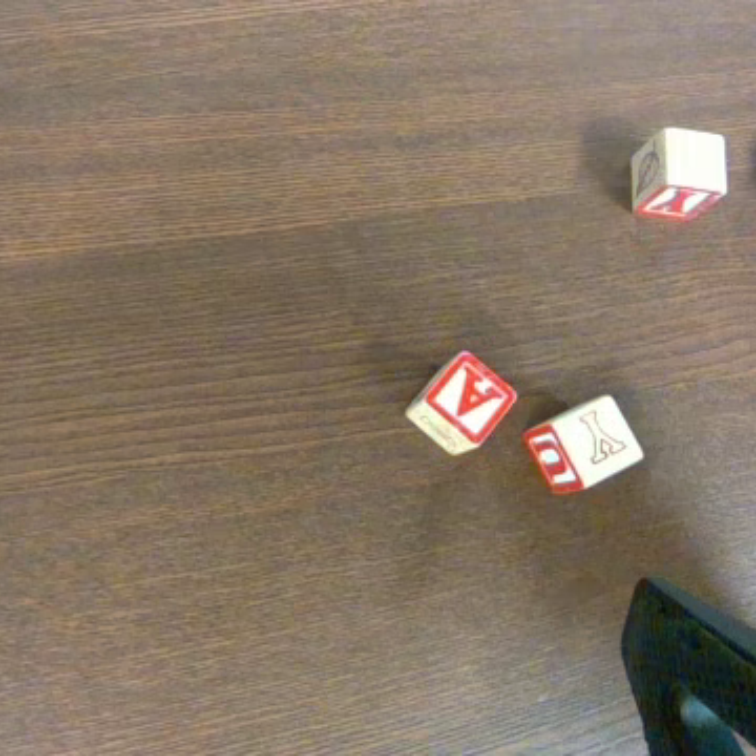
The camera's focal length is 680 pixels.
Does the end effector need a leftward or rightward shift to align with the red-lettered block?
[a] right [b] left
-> a
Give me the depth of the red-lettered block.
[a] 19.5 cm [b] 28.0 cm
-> b
